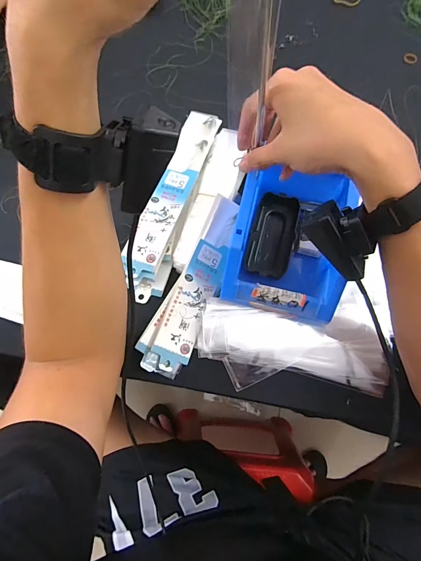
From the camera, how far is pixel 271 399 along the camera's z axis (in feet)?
1.211

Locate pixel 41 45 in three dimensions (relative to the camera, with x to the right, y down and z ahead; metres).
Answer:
(-0.075, -0.105, 0.143)

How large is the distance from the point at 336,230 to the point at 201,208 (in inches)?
8.10

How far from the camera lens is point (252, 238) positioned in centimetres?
39.7

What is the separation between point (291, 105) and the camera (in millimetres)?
256

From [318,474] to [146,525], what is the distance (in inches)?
29.11

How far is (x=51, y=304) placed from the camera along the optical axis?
24.6 centimetres

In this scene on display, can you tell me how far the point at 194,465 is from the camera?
55.1cm

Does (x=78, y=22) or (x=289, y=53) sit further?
(x=289, y=53)

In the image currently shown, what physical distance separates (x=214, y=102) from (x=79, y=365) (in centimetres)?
44.5

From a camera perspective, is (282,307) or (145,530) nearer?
(282,307)

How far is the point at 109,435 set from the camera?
0.521m

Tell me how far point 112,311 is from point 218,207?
19.5 cm

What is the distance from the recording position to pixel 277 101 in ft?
0.876

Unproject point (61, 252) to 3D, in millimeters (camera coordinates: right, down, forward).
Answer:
(-103, -19, 221)

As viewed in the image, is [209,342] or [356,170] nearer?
[356,170]

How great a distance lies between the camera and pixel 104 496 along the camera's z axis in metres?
0.488

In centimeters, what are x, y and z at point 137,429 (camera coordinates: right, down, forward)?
(-14.0, 29.0, 61.6)

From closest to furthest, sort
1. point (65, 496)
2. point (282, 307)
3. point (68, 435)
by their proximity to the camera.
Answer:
point (65, 496), point (68, 435), point (282, 307)

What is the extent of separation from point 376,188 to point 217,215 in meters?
0.202

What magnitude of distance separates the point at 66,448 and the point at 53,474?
0.059ft

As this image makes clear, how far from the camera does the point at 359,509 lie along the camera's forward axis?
49.1 cm

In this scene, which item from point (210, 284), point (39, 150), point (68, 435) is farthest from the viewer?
point (210, 284)
